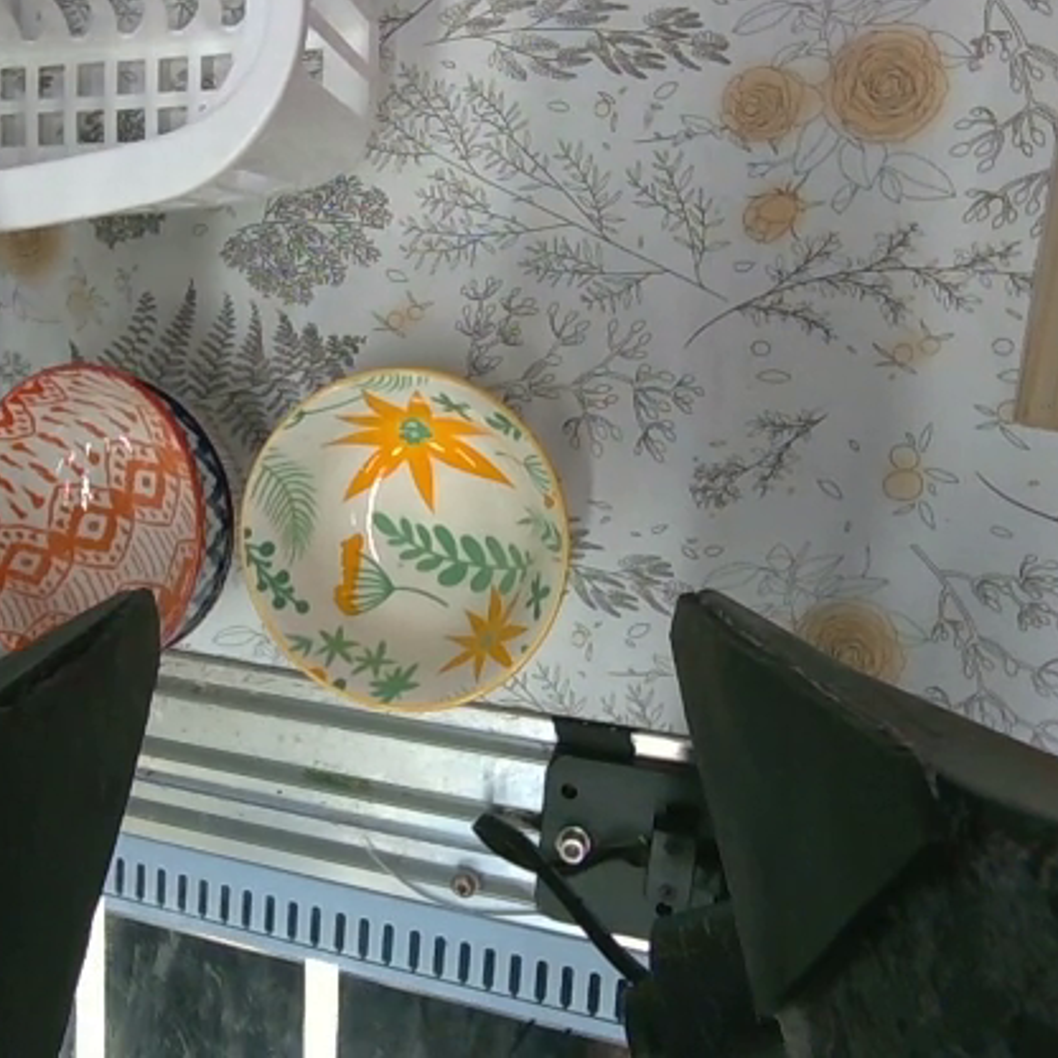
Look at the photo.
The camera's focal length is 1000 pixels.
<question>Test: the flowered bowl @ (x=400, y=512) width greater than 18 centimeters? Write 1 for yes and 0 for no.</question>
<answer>0</answer>
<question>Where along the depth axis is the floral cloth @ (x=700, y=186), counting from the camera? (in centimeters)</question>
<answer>36.6 centimeters.</answer>
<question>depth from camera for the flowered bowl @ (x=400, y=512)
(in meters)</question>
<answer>0.401 meters.</answer>
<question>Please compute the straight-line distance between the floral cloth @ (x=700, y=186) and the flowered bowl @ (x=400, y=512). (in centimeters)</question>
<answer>16.8 centimeters.</answer>
